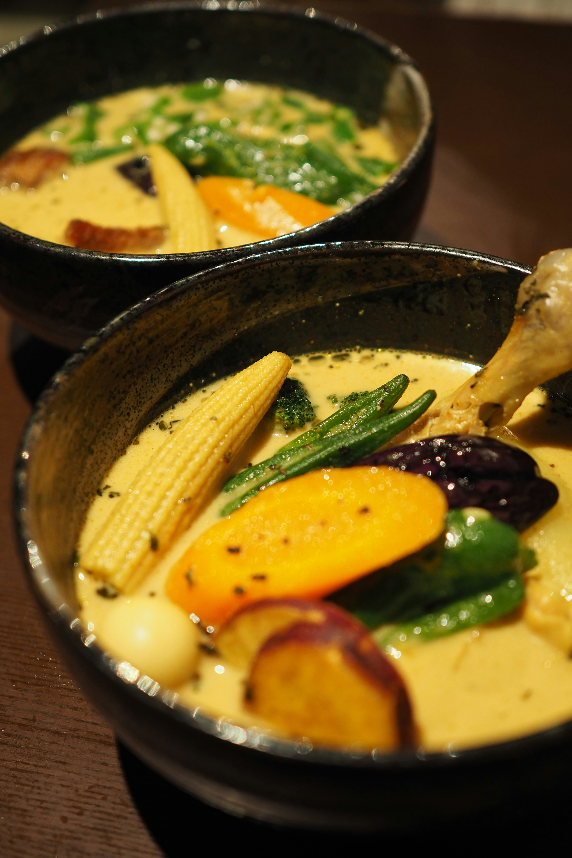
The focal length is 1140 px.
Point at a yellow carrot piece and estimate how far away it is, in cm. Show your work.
Location: (308, 538)
Opposite edges: (166, 589), (442, 492)
Size in the image = sqrt((442 - 166)**2 + (589 - 492)**2) = 293 px
True size ~ 7.6 cm
Depth = focal length * true size / size in the image = 1140 * 7.6 / 293 = 29.6 cm
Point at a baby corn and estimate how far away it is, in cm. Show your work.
Location: (183, 475)
Opposite edges: (100, 576), (280, 352)
Size in the image = sqrt((280 - 100)**2 + (576 - 352)**2) = 287 px
True size ~ 8.1 cm
Depth = focal length * true size / size in the image = 1140 * 8.1 / 287 = 32.2 cm
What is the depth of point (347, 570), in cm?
28.5
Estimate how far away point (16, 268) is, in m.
0.377
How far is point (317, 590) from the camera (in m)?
0.286
